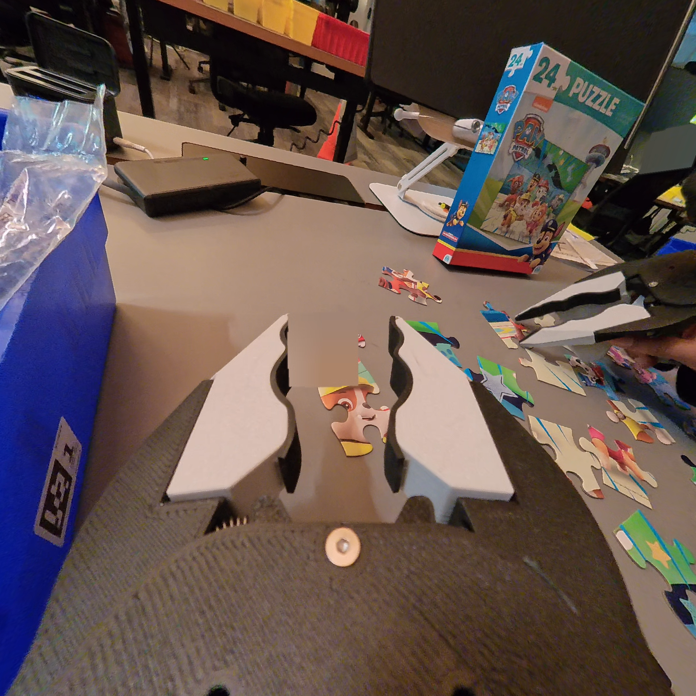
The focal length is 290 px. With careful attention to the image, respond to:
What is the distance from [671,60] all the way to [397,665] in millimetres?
738

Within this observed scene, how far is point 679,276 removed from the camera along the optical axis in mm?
256

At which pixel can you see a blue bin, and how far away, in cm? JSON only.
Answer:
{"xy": [49, 357], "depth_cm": 9.8}

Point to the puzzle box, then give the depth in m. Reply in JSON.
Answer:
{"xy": [534, 162], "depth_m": 0.336}

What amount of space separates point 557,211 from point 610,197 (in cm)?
223.4

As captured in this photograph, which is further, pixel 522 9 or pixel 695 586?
pixel 522 9

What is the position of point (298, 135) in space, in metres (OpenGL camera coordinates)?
(-0.499, 2.128, -2.923)

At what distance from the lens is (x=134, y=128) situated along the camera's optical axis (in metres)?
0.390

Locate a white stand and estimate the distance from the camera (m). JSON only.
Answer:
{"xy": [400, 207], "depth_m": 0.484}

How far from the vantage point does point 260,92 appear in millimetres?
1623

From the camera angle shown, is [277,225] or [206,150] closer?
[277,225]

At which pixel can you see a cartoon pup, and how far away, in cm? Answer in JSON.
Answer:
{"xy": [357, 410], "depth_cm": 20.6}

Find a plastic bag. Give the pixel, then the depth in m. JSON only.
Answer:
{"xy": [41, 169], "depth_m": 0.077}

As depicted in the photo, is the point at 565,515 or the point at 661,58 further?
the point at 661,58

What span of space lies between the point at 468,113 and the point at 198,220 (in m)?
0.323

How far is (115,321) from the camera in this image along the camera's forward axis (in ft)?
0.638

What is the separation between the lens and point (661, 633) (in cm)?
16.8

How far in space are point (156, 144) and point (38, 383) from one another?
430mm

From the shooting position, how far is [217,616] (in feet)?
0.139

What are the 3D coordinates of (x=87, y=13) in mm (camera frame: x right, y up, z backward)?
(-947, 1213, -1061)

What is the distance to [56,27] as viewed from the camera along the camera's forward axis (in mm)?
292

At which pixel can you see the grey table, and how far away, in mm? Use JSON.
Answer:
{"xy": [226, 271], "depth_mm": 259}

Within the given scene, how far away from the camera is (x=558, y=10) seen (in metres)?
0.321
